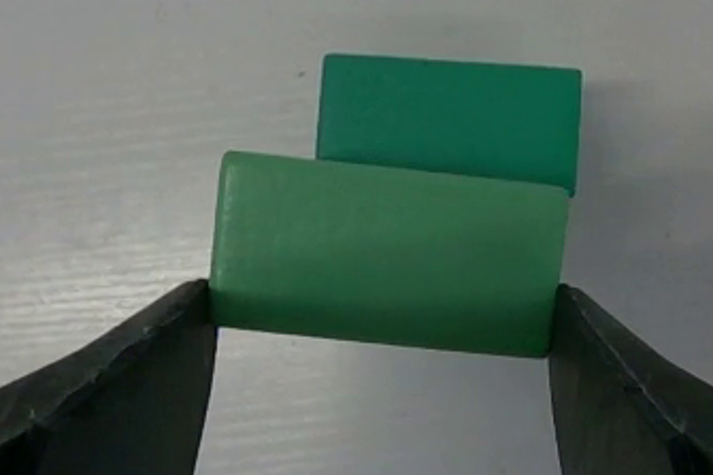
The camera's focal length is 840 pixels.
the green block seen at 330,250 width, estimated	28 millimeters.
